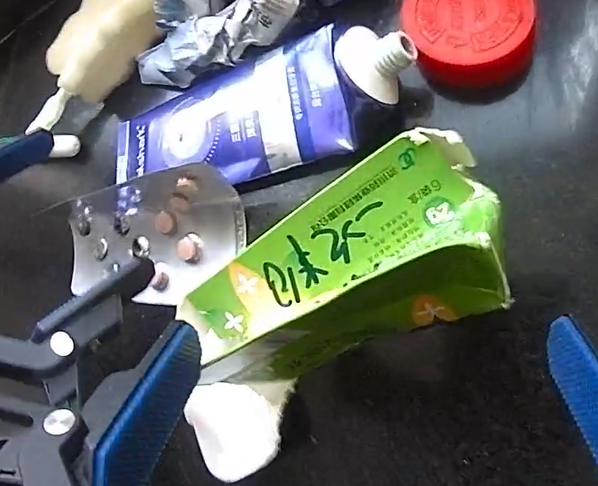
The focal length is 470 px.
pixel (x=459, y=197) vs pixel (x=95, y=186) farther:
Pixel (x=95, y=186).
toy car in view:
0.
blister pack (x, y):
(x=148, y=232)
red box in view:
0.
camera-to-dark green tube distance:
Dark green tube not found.
